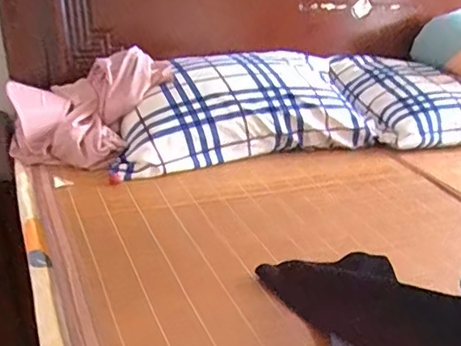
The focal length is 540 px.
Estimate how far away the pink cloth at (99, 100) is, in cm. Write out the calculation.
Opposite edges: (14, 121), (173, 77)
True size ≈ 33.0 cm
Apparent size = sqrt((173 - 14)^2 + (121 - 77)^2) = 165 px
Depth = focal length * true size / apparent size = 540 * 33.0 / 165 = 108.0 cm
